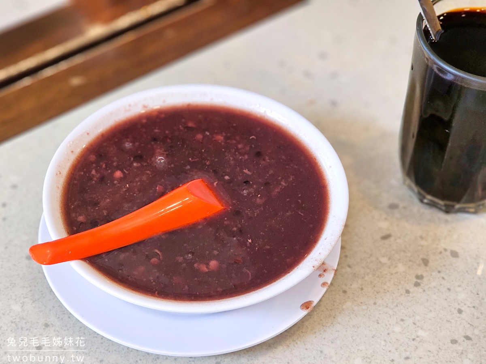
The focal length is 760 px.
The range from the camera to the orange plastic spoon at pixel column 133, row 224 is 0.384 metres.
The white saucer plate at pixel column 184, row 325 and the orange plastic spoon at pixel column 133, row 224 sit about 0.057 metres from each other.
